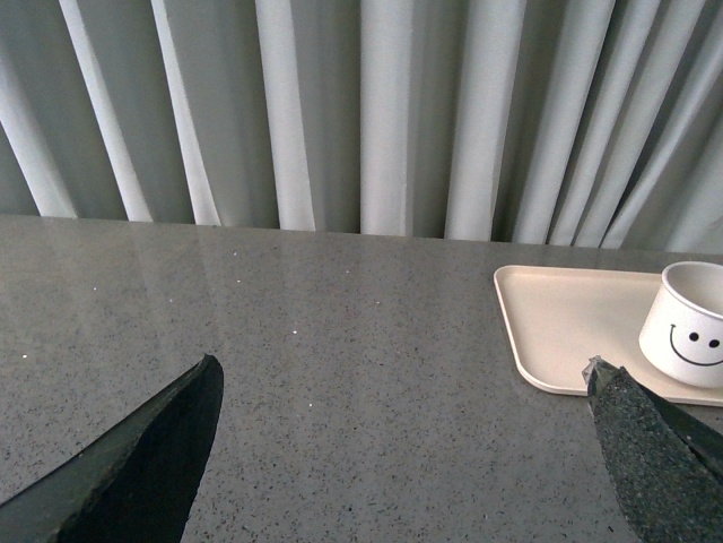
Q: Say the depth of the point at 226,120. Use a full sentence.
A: Along the camera's viewing axis, the point at 226,120 is 63.3 cm out.
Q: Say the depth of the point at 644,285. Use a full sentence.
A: Along the camera's viewing axis, the point at 644,285 is 58.1 cm out.
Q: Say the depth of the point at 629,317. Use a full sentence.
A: Along the camera's viewing axis, the point at 629,317 is 52.3 cm out.
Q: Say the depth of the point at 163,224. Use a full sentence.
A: Along the camera's viewing axis, the point at 163,224 is 73.7 cm out.
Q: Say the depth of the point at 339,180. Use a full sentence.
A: Along the camera's viewing axis, the point at 339,180 is 68.9 cm out.
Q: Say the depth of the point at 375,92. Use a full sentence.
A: Along the camera's viewing axis, the point at 375,92 is 58.0 cm out.
